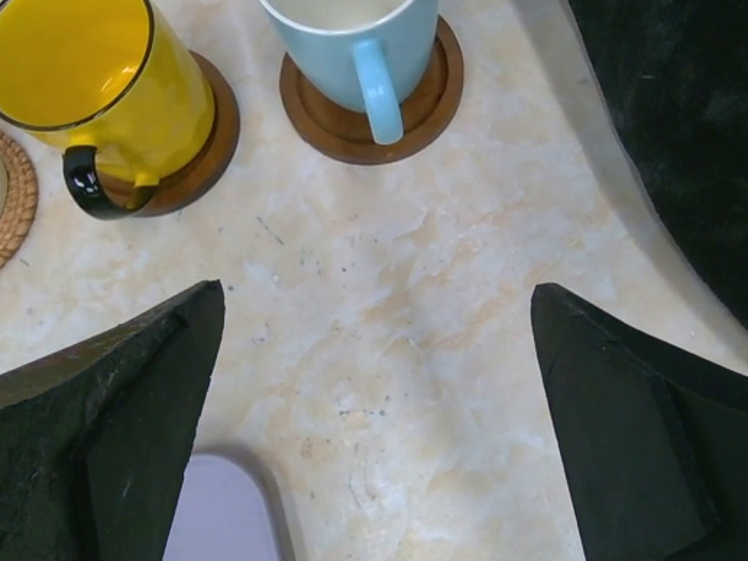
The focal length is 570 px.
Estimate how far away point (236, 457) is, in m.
0.296
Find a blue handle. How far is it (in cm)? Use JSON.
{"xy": [381, 101], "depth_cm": 22.8}
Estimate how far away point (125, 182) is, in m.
0.329
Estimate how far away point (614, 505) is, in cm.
9.7
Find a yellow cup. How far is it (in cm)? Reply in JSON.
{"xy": [81, 62], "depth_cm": 31.3}
